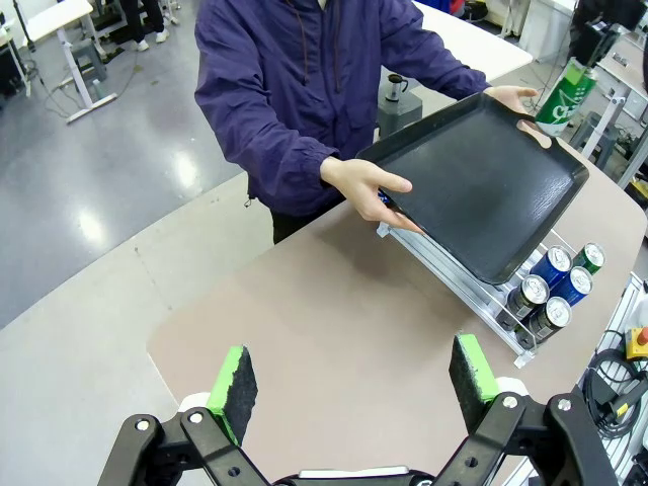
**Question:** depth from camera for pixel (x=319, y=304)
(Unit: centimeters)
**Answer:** The camera is 63.3cm from pixel (x=319, y=304).

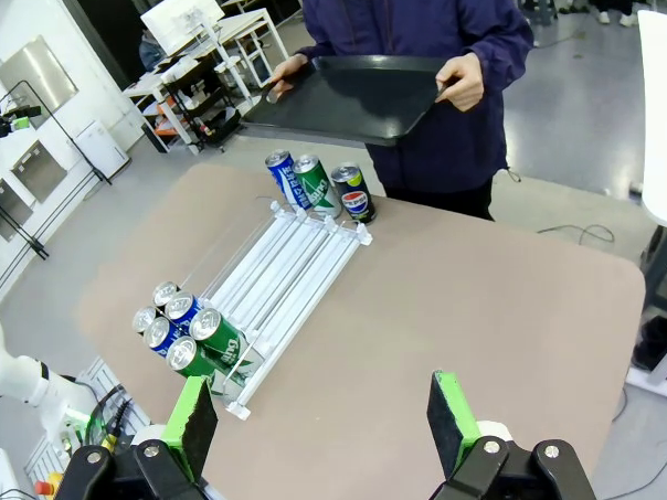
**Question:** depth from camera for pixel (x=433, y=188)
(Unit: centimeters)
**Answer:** The camera is 91.4cm from pixel (x=433, y=188).

